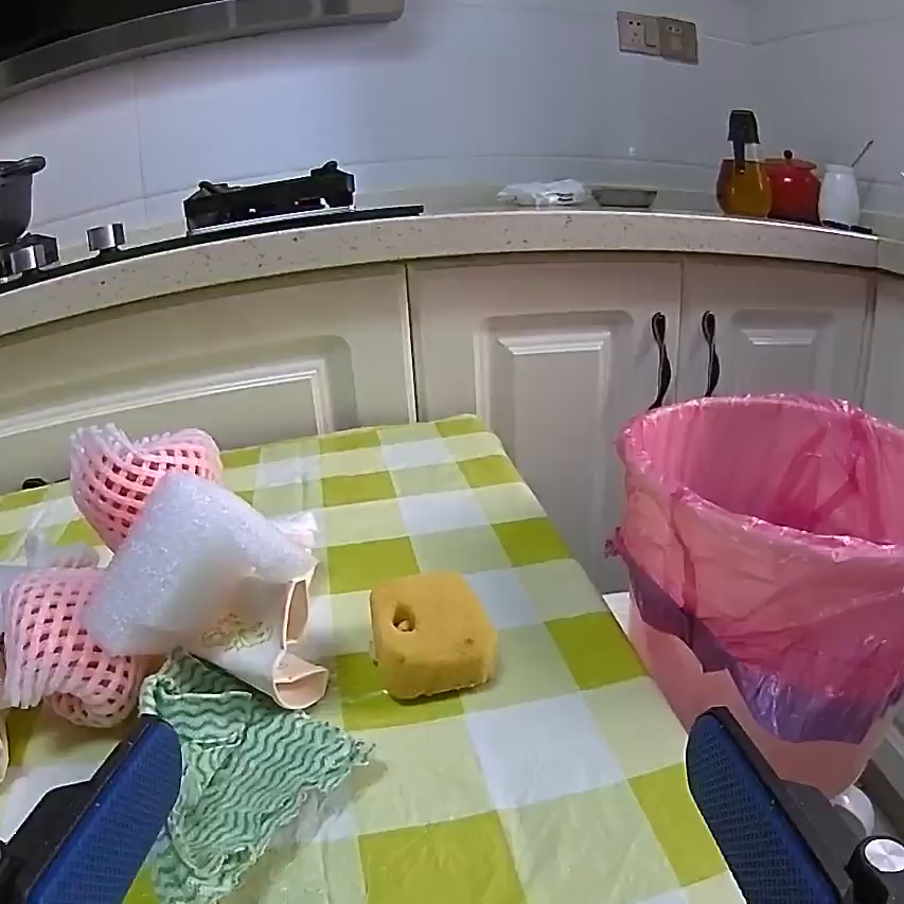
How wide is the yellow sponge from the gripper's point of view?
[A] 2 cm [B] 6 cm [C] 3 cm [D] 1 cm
[B] 6 cm
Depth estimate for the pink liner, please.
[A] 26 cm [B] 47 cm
[A] 26 cm
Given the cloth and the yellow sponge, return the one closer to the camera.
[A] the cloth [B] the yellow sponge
[A] the cloth
